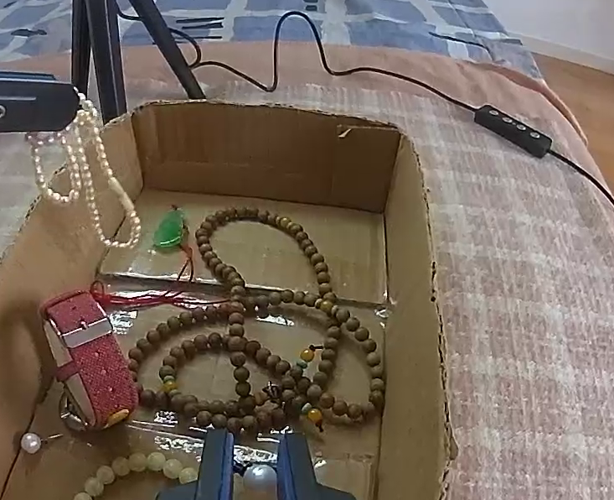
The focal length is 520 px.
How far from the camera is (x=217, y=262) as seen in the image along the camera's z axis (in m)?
0.267

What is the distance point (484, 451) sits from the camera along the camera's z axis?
0.211 meters

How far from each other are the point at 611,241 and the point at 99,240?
1.101 feet

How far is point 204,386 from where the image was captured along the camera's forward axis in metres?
0.224

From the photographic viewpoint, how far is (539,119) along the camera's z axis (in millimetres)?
446

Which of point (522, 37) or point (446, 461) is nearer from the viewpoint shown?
point (446, 461)

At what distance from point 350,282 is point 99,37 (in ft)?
0.768

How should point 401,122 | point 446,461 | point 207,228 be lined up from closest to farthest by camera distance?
point 446,461, point 207,228, point 401,122

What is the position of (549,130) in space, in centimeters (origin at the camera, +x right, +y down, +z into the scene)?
(22.6, -11.4, 43.2)

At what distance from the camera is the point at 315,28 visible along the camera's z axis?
617mm

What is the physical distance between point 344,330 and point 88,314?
4.88 inches

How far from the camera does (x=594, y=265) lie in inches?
11.94

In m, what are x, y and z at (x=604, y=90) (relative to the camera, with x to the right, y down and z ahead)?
(0.975, -0.539, 1.424)

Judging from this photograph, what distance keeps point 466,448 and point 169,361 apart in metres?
0.141

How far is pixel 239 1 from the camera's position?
72.4cm

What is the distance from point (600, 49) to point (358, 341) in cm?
180.4

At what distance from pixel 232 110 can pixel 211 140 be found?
0.96 inches

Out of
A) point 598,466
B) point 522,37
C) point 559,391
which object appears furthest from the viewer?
point 522,37

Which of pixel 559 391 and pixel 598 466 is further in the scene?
pixel 559 391

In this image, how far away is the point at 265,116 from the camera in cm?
29.0

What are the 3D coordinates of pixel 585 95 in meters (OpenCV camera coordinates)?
(0.856, -0.487, 1.362)

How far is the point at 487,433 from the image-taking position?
0.713 feet

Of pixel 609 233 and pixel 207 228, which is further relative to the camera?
pixel 609 233
